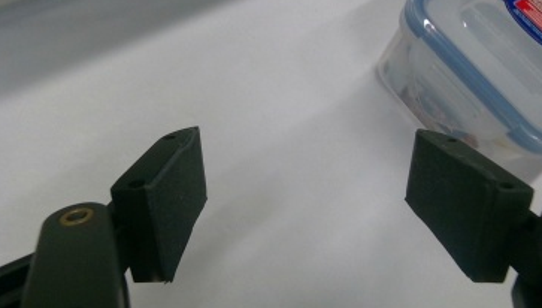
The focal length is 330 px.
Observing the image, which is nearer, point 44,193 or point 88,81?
point 44,193

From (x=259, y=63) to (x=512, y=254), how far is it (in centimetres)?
13.8

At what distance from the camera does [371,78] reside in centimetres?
17.9

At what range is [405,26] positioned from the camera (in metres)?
0.13

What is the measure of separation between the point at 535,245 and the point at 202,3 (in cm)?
18.2

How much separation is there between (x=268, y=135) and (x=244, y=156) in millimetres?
16

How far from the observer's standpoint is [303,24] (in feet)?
0.61

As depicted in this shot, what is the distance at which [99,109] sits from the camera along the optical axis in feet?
0.50

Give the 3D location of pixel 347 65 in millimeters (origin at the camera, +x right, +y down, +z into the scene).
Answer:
(43, -50, 180)

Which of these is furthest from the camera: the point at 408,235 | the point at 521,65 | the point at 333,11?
the point at 333,11

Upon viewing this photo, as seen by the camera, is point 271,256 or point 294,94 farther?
point 294,94

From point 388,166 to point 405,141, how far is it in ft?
0.06

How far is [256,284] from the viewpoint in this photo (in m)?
0.13

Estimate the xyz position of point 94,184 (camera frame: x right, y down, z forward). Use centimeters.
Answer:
(-7.4, 1.3, 13.9)

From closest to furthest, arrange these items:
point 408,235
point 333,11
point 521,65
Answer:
point 521,65
point 408,235
point 333,11

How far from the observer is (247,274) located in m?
0.14

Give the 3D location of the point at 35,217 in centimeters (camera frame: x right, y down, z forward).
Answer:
(-9.4, 2.5, 13.2)

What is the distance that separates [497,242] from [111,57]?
0.17 metres

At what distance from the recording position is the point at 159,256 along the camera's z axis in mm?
77

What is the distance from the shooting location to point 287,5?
19.0 centimetres

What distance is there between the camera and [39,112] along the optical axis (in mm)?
148

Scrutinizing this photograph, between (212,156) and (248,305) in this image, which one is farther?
(212,156)

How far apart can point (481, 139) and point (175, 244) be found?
0.13 metres
